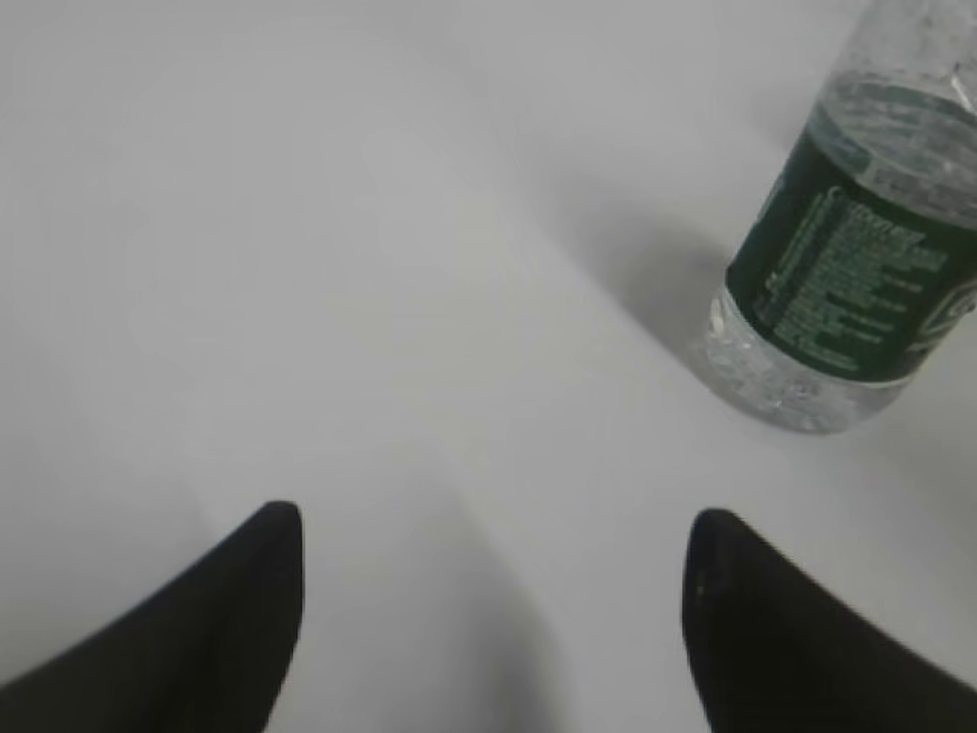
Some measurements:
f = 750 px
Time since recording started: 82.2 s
The bottle at [848, 268] sideways from the fingers: how far in inches? Roughly is fine. -> right 3
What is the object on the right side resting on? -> It is resting on a plain, smooth white surface.
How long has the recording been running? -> The recording has been running for 82.2 s.
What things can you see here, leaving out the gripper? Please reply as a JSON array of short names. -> ["bottle", "white surface"]
I need the approach-axis distance from the fingertips to the bottle at [848, 268]. In inches, please. Roughly is fine. -> 2
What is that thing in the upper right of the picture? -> It is a clear bottle with a dark green label.
